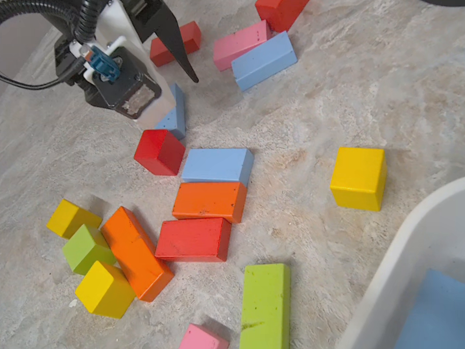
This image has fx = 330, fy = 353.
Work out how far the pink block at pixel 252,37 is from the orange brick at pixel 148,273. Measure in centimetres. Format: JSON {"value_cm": 23.5}
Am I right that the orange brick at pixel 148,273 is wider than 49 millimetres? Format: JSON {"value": false}
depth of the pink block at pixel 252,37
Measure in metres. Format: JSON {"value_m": 0.336}
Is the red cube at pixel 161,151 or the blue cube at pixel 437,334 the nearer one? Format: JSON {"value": "blue cube"}
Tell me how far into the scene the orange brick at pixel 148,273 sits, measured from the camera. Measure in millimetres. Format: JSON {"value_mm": 270}
